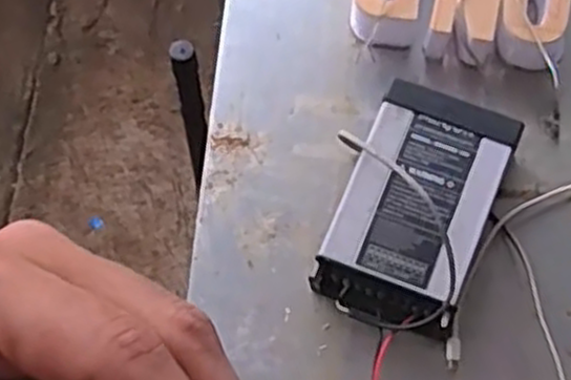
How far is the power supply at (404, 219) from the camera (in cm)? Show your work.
Endpoints: (452, 96), (372, 325)
True size ≈ 19.0 cm
Size in pixels = √((452 − 372)² + (325 − 96)²) = 243 px
Focal length ≈ 820 px
Depth = focal length × true size ÷ size in pixels = 820 × 19.0 ÷ 243 = 64.1 cm
